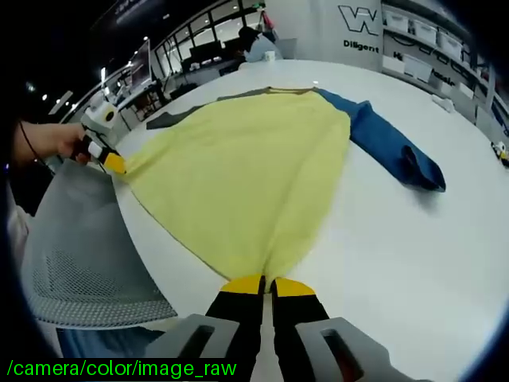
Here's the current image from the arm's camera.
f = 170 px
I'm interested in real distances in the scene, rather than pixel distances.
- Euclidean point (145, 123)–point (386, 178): 713 mm
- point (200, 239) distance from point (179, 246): 26 mm
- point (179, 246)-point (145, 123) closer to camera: point (179, 246)
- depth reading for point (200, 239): 150 mm
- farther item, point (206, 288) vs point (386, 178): point (386, 178)
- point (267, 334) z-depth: 94 mm
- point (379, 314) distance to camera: 84 mm
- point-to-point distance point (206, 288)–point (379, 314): 144 mm
